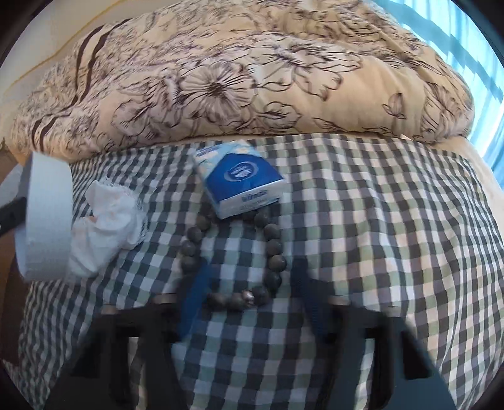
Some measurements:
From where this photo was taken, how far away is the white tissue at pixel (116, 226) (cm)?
Approximately 11.7 cm.

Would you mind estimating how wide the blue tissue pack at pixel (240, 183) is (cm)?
About 5.2 cm.

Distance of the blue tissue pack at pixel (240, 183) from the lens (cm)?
Somewhere near 13.1 cm.

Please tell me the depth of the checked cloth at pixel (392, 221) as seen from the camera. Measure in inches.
4.8 in, roughly.

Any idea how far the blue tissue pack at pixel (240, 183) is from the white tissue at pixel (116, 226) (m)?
Just about 0.097 m.

